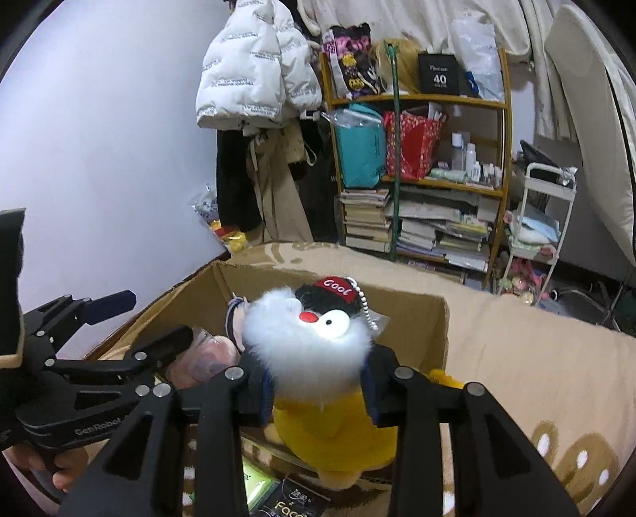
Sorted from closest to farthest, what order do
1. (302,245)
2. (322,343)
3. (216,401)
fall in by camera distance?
(216,401), (322,343), (302,245)

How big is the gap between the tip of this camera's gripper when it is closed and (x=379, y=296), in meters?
0.090

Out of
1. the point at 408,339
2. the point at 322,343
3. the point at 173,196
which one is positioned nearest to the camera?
the point at 322,343

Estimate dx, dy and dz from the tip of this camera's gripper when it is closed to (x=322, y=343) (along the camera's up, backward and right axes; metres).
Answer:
(0.006, 0.039, 0.001)

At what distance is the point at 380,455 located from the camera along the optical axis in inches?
3.23

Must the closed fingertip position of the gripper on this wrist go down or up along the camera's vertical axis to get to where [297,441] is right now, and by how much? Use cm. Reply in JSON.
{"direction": "down", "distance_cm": 4.4}

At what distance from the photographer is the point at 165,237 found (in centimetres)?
100.4

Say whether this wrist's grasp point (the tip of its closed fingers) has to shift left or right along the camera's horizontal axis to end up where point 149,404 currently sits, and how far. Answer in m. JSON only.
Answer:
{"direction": "left", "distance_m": 0.055}

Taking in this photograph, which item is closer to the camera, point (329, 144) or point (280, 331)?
point (280, 331)

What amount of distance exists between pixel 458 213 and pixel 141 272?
141.2 centimetres

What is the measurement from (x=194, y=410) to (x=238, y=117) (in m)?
0.774

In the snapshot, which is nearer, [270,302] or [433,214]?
[270,302]

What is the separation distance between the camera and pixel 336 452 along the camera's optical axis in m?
0.083

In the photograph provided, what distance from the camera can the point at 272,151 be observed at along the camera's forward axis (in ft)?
3.053

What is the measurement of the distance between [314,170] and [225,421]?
3.699ft

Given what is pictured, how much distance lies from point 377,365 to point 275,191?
1038mm

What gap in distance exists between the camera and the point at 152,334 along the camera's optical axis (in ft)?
0.627

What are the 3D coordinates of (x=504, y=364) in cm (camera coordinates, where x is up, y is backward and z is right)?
(-12.2, -21.5, 22.7)

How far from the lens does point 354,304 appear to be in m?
0.107

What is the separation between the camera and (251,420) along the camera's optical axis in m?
0.065

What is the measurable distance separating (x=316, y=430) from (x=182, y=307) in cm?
19.9

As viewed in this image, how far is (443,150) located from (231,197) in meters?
0.916

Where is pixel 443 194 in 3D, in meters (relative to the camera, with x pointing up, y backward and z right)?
(0.274, -0.848, 0.495)

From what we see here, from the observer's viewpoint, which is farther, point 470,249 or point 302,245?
point 470,249

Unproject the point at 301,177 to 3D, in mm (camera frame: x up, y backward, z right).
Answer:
(387, -1059, -73)

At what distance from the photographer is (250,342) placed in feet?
0.313

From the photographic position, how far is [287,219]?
110.7 centimetres
